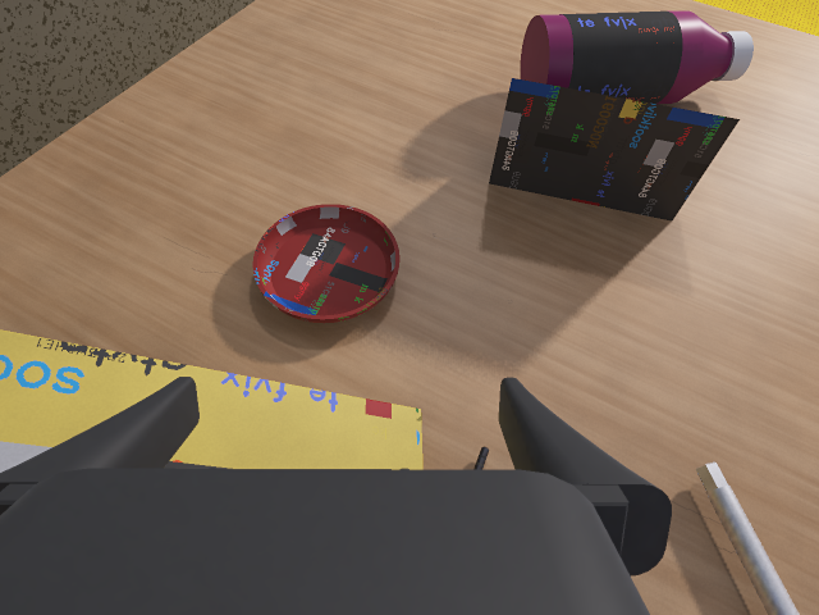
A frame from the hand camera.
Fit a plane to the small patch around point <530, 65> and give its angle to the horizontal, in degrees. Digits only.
90
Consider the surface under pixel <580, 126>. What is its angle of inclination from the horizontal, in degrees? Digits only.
90
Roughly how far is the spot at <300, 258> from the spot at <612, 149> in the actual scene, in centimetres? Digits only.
18
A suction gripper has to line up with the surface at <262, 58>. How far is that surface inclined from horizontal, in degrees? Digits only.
0
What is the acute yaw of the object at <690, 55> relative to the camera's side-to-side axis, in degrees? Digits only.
7
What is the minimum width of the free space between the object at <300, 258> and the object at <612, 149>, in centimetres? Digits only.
8
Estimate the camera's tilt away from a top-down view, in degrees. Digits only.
33
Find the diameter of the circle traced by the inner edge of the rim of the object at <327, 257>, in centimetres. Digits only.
7
